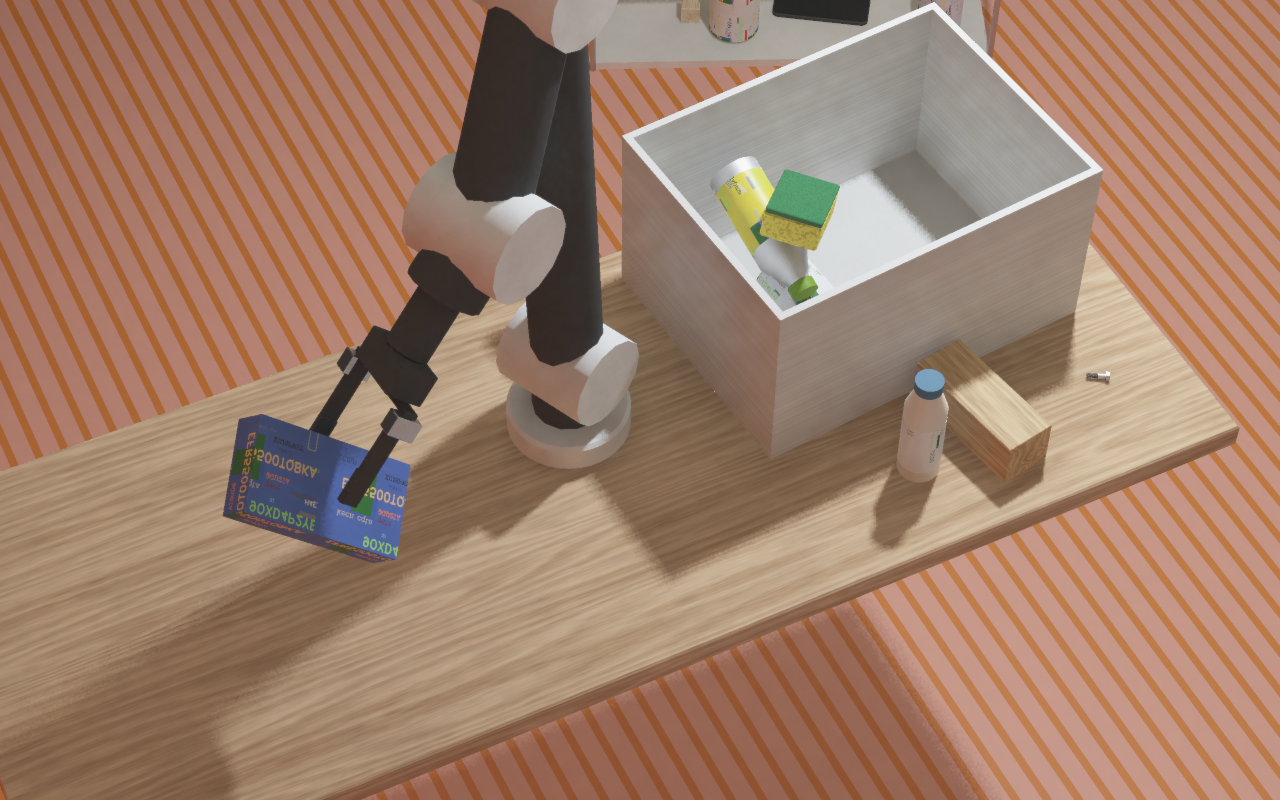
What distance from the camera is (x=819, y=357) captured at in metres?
2.770

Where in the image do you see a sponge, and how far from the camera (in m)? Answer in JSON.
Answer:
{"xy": [799, 210], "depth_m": 2.821}

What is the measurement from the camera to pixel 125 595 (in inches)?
107.75

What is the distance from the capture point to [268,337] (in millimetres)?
4109

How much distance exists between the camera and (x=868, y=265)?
3.027m

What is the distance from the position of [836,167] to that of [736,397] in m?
0.358

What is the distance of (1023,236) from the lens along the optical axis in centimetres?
282.5

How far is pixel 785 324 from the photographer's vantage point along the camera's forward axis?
2.695m

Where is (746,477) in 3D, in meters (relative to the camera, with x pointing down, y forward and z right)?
(0.081, 2.839, 0.111)

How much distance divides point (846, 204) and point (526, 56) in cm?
80.0

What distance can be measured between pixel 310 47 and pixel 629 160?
177.4 cm

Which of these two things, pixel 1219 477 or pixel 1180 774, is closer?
pixel 1180 774

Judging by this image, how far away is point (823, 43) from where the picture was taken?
177.52 inches

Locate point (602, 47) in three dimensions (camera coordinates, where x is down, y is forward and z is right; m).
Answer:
(-0.582, 4.499, -0.062)

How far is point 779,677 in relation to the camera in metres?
3.723

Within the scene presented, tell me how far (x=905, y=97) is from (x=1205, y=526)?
110.6 centimetres

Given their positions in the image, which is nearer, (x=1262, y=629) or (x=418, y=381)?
(x=418, y=381)

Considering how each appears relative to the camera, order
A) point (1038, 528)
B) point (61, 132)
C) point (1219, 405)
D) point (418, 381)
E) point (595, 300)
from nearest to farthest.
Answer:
1. point (418, 381)
2. point (595, 300)
3. point (1219, 405)
4. point (1038, 528)
5. point (61, 132)
